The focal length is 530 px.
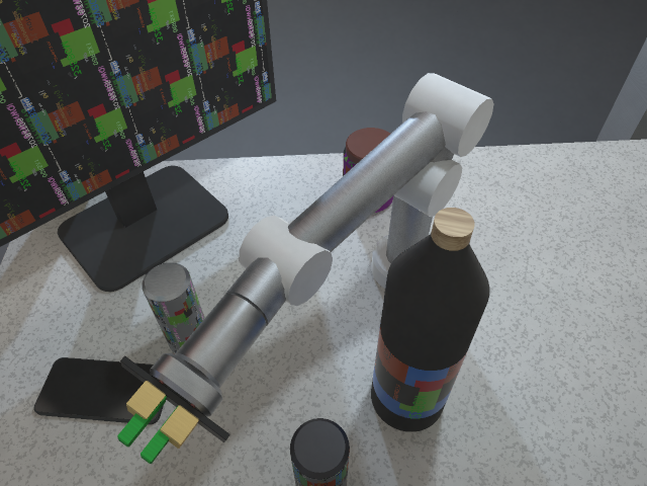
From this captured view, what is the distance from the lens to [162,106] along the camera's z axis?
0.71 meters

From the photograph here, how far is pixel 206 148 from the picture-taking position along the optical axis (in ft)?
7.18

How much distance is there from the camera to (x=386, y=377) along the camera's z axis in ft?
1.76

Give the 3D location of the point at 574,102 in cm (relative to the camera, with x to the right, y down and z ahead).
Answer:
(112.9, -62.9, 236.6)

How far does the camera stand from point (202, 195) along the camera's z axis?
2.753ft

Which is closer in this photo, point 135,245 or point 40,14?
point 40,14

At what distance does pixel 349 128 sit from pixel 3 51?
5.933ft

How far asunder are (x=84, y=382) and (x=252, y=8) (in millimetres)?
530

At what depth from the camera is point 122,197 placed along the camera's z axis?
2.497 ft

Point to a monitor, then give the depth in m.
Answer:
(121, 119), 0.675 m

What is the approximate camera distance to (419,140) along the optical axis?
1.814ft

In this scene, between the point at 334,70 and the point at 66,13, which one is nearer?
the point at 66,13

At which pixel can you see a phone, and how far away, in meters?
(89,391), 0.632 meters

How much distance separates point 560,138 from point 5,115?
2.14m

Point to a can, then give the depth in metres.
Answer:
(173, 302), 0.573 metres

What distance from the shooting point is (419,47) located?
2679mm

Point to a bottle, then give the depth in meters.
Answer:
[428, 323], 0.428 meters

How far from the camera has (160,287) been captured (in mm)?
575

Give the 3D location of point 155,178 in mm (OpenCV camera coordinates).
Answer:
(-277, -106, 866)

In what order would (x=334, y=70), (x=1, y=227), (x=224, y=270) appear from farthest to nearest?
1. (x=334, y=70)
2. (x=224, y=270)
3. (x=1, y=227)

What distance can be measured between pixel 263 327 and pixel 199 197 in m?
0.39
